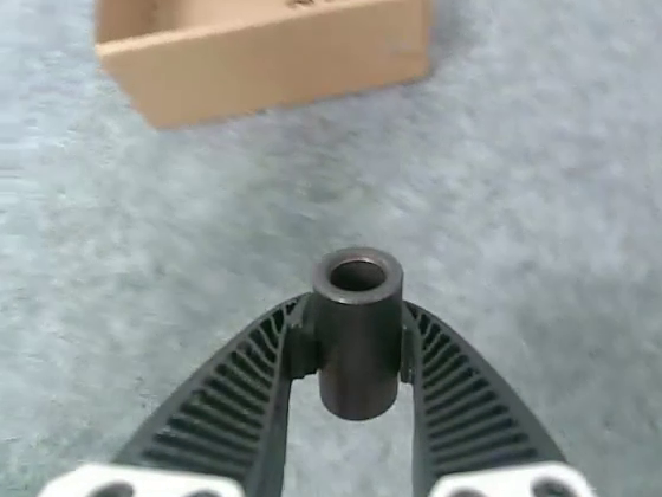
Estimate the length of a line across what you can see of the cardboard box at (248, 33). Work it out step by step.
True size ≈ 19.3 cm
Edge pixels: (96, 33), (428, 33)
Apparent size = 428 - 96 = 332 px
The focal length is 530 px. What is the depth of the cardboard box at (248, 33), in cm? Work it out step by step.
Depth = focal length * true size / apparent size = 530 * 19.3 / 332 = 30.8 cm
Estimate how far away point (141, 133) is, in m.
0.351
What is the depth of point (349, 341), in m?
0.117
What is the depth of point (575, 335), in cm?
26.6
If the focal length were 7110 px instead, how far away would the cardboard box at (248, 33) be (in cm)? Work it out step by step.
Depth = focal length * true size / apparent size = 7110 * 19.3 / 332 = 413.3 cm
